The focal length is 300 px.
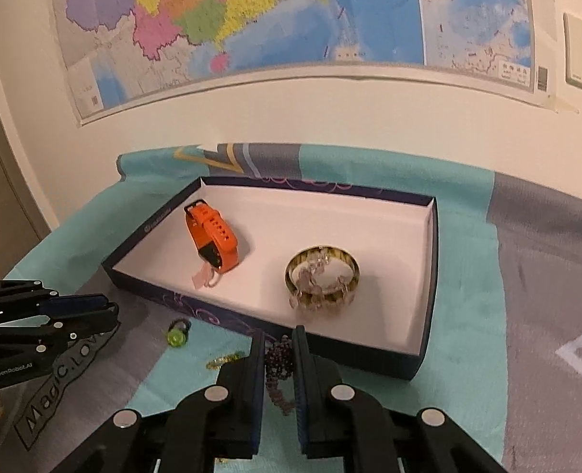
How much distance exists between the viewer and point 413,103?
303 mm

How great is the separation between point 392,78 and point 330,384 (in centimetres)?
33.6

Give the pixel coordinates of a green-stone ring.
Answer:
(177, 335)

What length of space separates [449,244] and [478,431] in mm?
178

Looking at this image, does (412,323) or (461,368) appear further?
(412,323)

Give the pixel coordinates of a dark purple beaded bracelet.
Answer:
[277,369]

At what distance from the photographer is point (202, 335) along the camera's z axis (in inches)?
8.49

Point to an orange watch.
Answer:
(211, 241)

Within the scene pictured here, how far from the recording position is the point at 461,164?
309 millimetres

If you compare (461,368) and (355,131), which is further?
(355,131)

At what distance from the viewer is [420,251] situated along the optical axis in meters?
0.259

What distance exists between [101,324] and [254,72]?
35.8 cm

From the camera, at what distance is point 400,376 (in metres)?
0.163

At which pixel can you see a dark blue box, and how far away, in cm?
[427,313], 17.9 cm

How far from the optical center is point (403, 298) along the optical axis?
0.720ft

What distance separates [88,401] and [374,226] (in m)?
0.313

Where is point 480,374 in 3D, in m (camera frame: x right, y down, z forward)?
(0.132, 0.090, 0.155)

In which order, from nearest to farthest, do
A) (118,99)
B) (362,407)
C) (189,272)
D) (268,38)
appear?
(362,407) < (189,272) < (268,38) < (118,99)

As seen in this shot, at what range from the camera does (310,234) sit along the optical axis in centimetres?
29.8

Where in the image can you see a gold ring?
(226, 359)

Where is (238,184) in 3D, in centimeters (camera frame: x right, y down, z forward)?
(-6.6, -6.7, 36.9)

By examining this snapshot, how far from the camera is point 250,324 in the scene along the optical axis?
0.635 feet
